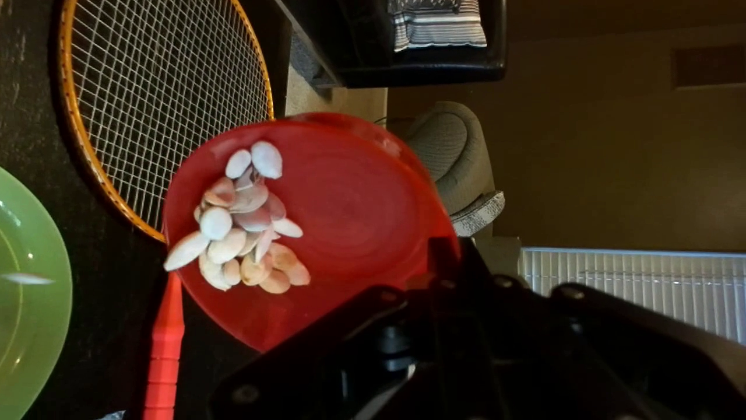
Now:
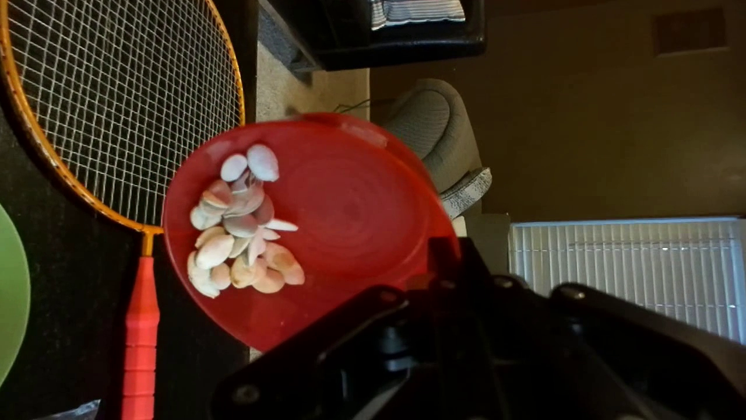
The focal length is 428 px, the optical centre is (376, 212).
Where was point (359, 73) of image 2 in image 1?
[378, 92]
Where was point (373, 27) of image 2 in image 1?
[395, 48]
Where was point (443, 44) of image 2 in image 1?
[463, 68]
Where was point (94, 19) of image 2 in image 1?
[145, 43]
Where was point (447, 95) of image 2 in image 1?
[465, 118]
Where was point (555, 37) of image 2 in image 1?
[573, 65]
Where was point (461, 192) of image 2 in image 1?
[473, 214]
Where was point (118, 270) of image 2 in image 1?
[148, 284]
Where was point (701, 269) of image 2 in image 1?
[714, 305]
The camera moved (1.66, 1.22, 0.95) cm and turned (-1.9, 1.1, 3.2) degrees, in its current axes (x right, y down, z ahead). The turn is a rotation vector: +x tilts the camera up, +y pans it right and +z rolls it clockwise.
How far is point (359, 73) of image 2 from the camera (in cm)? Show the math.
Same point in image 1: (378, 92)
Lens distortion: small
Without the rotation = (378, 92) rotated by (1.9, -1.1, -3.2) degrees = (363, 77)
Shift in x = 363 - 359 = 4 px, too small to triangulate
Depth ≈ 262.7 cm
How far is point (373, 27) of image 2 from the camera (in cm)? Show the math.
Same point in image 1: (395, 48)
Lens distortion: small
Without the rotation = (395, 48) rotated by (1.9, -1.1, -3.2) degrees = (377, 31)
Shift in x = 377 - 373 = 4 px, too small to triangulate
Depth ≈ 150.3 cm
